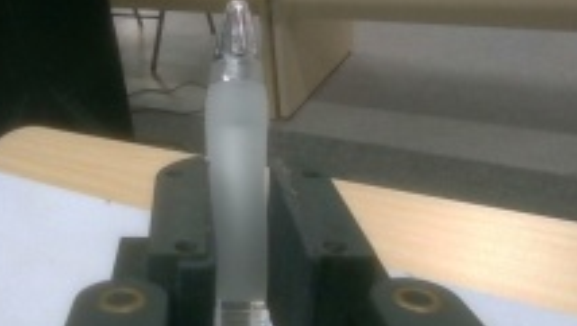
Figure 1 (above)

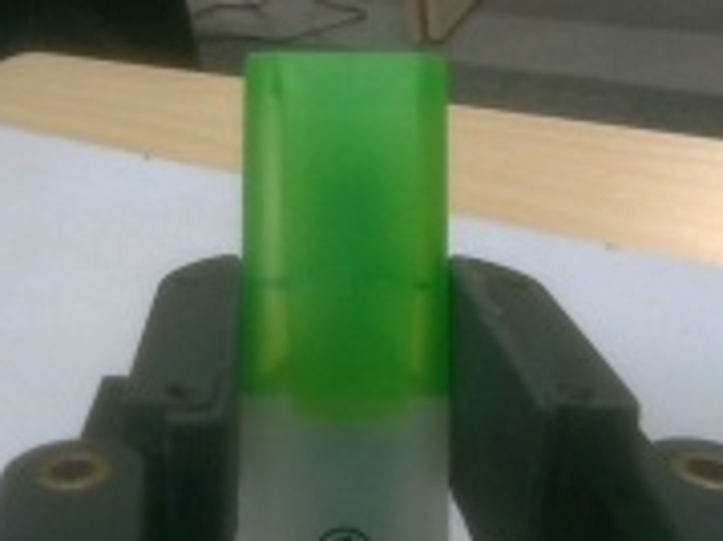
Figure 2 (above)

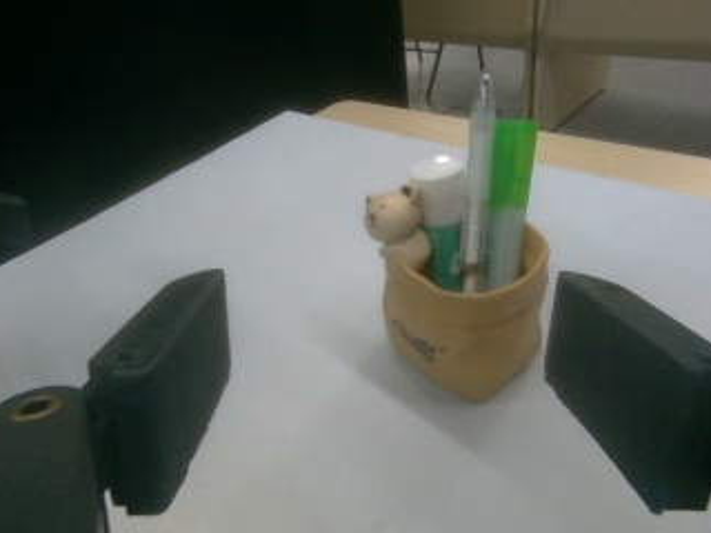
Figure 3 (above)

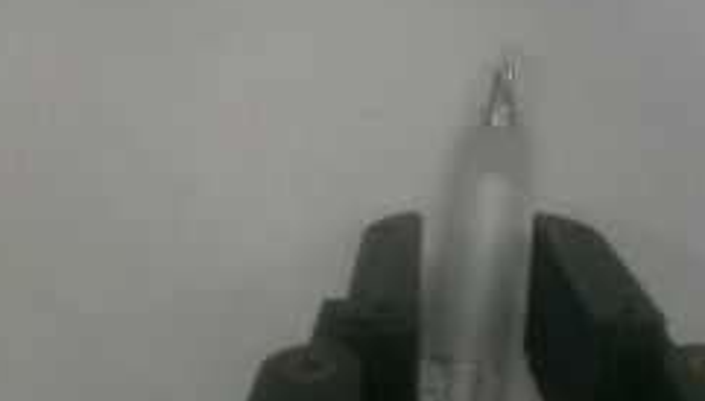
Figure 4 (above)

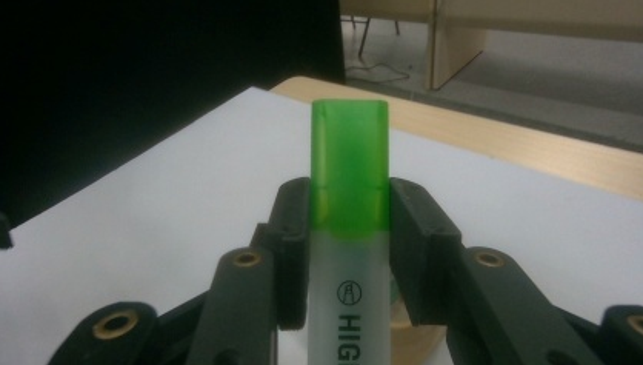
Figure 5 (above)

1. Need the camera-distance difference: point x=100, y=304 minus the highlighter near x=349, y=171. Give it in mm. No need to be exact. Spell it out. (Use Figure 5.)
Two hundred two millimetres
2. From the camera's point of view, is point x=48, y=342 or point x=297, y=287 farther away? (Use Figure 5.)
Point x=48, y=342
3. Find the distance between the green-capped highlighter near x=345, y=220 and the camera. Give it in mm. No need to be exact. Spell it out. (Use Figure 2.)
Eighty-five millimetres
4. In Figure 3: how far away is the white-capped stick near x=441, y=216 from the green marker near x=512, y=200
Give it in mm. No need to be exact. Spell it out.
Thirty-three millimetres
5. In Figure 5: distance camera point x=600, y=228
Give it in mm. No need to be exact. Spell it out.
Two hundred sixty-eight millimetres
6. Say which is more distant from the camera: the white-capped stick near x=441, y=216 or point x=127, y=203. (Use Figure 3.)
Point x=127, y=203
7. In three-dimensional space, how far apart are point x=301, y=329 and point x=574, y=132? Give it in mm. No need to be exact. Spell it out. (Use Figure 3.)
One thousand nine hundred six millimetres
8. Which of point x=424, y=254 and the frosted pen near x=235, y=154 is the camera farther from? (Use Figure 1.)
Point x=424, y=254
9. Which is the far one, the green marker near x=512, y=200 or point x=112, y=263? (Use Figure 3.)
Point x=112, y=263
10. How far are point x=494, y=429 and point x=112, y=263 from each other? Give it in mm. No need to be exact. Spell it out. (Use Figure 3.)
Three hundred forty-two millimetres
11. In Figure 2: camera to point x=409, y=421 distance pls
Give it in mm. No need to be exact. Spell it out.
Eighty-six millimetres
